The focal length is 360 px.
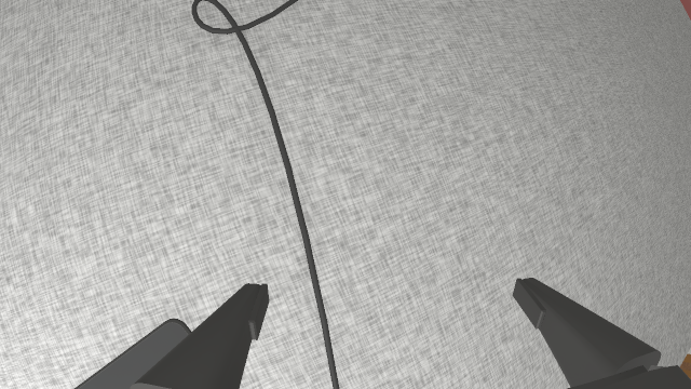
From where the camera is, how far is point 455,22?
324mm

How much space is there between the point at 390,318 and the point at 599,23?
1.809 ft

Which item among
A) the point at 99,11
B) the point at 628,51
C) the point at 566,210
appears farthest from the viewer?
the point at 628,51

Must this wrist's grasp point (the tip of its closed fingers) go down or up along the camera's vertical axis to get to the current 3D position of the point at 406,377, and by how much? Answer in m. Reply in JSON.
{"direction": "down", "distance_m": 0.112}

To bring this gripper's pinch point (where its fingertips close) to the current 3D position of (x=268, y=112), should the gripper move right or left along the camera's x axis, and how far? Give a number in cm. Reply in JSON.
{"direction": "left", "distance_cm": 7.5}

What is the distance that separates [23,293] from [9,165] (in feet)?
0.33

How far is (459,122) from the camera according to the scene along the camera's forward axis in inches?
11.90

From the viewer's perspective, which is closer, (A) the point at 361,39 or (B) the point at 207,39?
(B) the point at 207,39

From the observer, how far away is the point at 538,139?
32.9 cm

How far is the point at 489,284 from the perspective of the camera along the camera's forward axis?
0.936 ft

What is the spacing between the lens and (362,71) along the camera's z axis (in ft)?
0.93

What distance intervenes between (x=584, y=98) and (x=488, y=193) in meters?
0.22

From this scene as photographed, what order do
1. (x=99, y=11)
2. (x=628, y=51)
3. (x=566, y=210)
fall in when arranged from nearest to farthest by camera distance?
(x=99, y=11), (x=566, y=210), (x=628, y=51)

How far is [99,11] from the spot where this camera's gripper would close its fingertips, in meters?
0.32

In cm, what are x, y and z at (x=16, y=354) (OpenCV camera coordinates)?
(-25.4, 12.4, 17.1)

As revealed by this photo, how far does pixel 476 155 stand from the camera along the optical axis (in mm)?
302

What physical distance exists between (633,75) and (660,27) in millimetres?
343

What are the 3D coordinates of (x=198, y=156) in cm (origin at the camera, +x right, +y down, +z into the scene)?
(-10.5, -2.7, 23.8)

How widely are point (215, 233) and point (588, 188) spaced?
38.6 cm

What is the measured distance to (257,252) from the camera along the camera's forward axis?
0.24 metres

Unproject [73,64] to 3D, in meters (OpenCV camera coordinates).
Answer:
(-0.222, -0.106, 0.218)

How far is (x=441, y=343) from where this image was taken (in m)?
0.27

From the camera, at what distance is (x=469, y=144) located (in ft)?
0.99

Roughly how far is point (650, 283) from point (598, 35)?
37.8 cm

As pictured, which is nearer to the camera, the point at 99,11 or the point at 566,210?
the point at 99,11

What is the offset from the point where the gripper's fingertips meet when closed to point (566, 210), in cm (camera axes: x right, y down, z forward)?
(21.6, -1.6, 21.4)

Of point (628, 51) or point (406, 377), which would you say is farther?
point (628, 51)
